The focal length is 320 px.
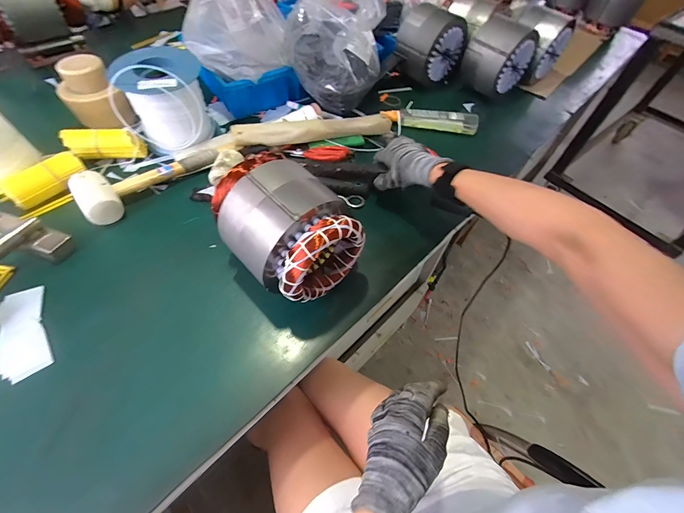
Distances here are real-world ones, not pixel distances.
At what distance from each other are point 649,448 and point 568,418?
22.4cm

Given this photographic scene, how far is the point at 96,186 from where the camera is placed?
510mm

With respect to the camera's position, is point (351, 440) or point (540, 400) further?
point (540, 400)

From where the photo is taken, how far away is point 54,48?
2.509 ft

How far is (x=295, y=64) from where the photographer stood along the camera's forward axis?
631 mm

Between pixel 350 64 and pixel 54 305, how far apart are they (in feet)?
2.103

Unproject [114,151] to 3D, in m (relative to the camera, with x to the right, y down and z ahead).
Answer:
(-0.433, -0.200, 0.601)

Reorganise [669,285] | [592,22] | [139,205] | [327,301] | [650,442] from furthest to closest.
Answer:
[592,22]
[650,442]
[139,205]
[327,301]
[669,285]

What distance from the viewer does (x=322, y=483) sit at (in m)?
0.503

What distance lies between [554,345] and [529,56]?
100.0 centimetres

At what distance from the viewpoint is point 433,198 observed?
51.8 cm

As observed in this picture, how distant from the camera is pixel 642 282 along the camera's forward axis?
296 millimetres

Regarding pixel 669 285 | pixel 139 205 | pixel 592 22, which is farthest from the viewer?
pixel 592 22

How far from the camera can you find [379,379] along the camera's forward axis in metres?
1.069

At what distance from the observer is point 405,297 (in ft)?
2.855

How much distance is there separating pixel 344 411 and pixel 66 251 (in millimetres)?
542

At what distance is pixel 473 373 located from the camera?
1158mm

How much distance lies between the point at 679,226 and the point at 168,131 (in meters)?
2.631

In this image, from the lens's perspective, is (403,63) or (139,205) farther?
(403,63)

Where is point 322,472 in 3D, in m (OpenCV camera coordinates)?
(-0.032, 0.351, 0.513)

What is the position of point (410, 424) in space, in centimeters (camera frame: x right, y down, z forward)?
(6.9, 17.0, 31.8)

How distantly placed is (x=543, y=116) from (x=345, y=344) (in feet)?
2.579

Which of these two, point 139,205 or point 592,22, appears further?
point 592,22
